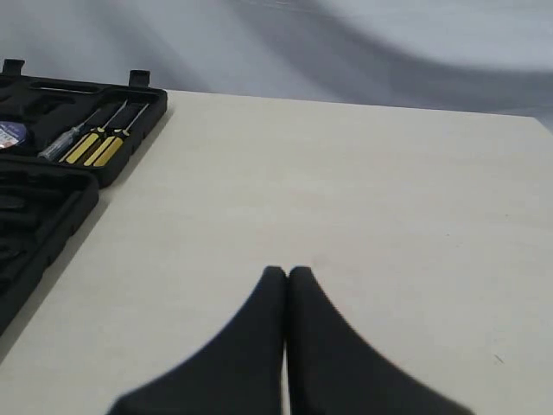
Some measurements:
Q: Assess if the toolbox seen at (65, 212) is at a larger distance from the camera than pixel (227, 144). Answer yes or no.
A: No
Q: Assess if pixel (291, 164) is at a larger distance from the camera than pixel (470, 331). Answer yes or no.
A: Yes
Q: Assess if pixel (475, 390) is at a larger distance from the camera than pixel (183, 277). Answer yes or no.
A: No
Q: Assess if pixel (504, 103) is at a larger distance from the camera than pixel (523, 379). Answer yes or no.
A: Yes
